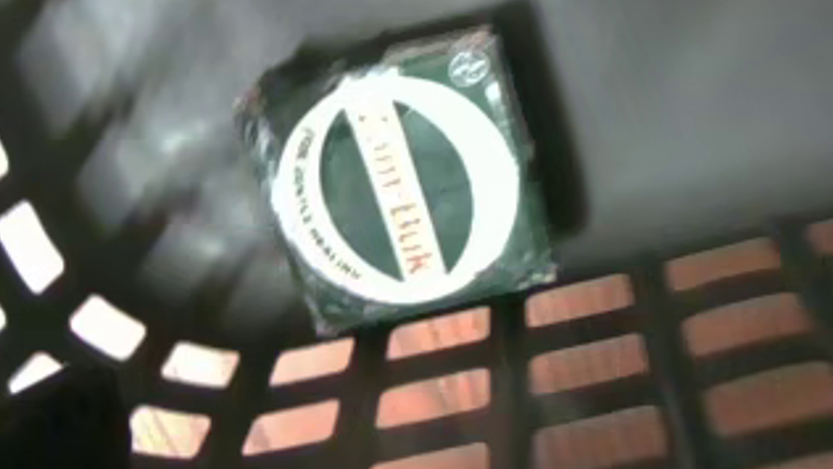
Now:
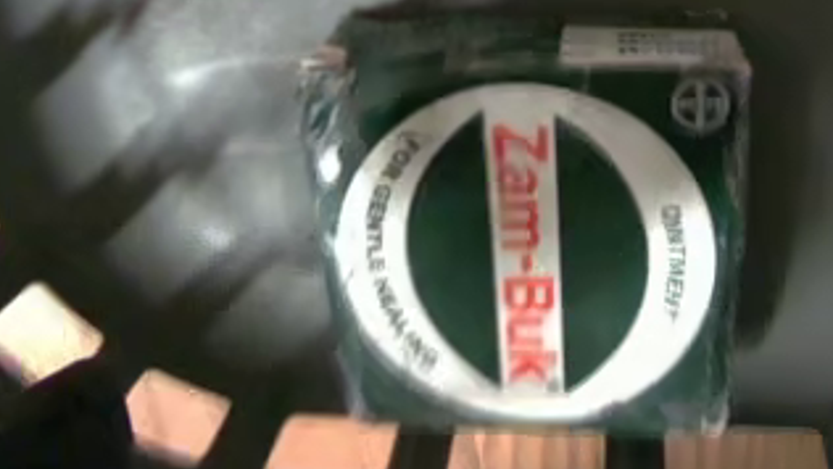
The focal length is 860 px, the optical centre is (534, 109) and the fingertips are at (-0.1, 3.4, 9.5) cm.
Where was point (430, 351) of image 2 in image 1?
[355, 270]
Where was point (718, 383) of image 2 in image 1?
[540, 244]
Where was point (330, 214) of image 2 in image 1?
[270, 190]
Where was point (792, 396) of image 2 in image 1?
[610, 255]
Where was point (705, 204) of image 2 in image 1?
[494, 126]
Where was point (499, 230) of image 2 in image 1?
[376, 178]
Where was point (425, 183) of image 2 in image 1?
[324, 157]
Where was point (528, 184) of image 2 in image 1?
[385, 144]
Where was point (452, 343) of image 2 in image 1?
[367, 261]
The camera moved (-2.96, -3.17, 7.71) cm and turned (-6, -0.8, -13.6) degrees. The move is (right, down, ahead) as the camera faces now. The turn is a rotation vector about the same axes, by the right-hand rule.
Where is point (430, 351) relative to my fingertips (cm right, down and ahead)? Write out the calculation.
Match in image 1: (355, 270)
Lens distortion: small
Without the rotation = (355, 270) rotated by (6, 0.8, 13.6) degrees = (348, 134)
Shift in y = 134 - 351 = -217 px
Pixels from centre = 134 - 109 = 25 px
Depth = (focal length · move down - pixels from centre · move ahead) / shift = (860 · (-3.17) - 25 · 7.71) / (-217) = (-2726.2 - 192.75) / (-217) = -2918.95 / (-217) = 13.5 cm
Right of the camera = (x - centre x) · depth / focal length = (430 - 534) · 13.5 / 860 = -1.6 cm
Down from the camera = (y - centre y) · depth / focal length = (351 - 109) · 13.5 / 860 = 3.8 cm
Offset = (right, down, depth) - fingertips = (-1.6, 3.8, 13.5) - (-0.1, 3.4, 9.5) = (-1.5, 0.4, 4.0) cm
If I closed now, would that point be between the fingertips? no
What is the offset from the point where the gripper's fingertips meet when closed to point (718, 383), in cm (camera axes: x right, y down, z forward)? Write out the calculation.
Match in image 1: (540, 244)
Lens distortion: small
Without the rotation = (540, 244) rotated by (6, 0.8, 13.6) degrees = (531, 153)
Shift in y = 153 - 383 = -230 px
Pixels from centre = 153 - 109 = 44 px
Depth = (focal length · move down - pixels from centre · move ahead) / shift = (860 · (-3.17) - 44 · 7.71) / (-230) = (-2726.2 - 339.24) / (-230) = -3065.44 / (-230) = 13.3 cm
Right of the camera = (x - centre x) · depth / focal length = (718 - 534) · 13.3 / 860 = 2.8 cm
Down from the camera = (y - centre y) · depth / focal length = (383 - 109) · 13.3 / 860 = 4.2 cm
Offset = (right, down, depth) - fingertips = (2.8, 4.2, 13.3) - (-0.1, 3.4, 9.5) = (2.9, 0.8, 3.8) cm
If I closed now, would that point be between the fingertips? no
